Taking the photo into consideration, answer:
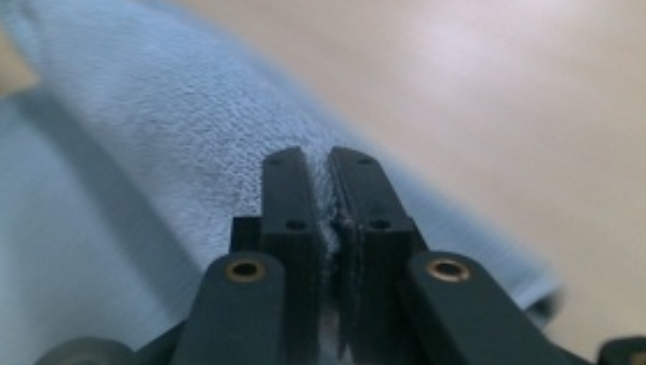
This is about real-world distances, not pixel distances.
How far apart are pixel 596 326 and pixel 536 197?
69 mm

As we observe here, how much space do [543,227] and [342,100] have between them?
142mm

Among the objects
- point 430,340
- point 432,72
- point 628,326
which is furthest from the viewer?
point 432,72

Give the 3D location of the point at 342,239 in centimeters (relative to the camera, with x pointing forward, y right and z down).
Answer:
(8.7, 0.3, 1.0)

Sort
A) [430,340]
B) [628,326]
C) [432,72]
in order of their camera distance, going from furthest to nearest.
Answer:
[432,72], [628,326], [430,340]

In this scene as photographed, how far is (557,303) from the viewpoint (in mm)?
227

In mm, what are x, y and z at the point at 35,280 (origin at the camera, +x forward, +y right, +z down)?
(248, -149, 51)

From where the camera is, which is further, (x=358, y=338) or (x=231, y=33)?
(x=231, y=33)

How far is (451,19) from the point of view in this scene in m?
0.380

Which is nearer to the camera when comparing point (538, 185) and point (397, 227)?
point (397, 227)

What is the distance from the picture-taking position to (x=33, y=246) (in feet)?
0.863

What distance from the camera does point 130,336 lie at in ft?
0.735

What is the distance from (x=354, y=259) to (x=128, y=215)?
0.721ft

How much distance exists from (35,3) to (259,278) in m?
0.251

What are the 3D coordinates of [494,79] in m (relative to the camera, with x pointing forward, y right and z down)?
(0.330, 0.109, -0.066)

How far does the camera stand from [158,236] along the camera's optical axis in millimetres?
259

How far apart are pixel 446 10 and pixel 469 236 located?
216 millimetres

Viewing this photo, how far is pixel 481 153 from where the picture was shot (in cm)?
28.8

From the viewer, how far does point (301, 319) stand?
7.9 centimetres

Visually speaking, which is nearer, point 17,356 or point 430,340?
point 430,340

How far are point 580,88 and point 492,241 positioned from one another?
135mm

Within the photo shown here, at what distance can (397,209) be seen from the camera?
0.086 meters

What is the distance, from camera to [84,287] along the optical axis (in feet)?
0.797
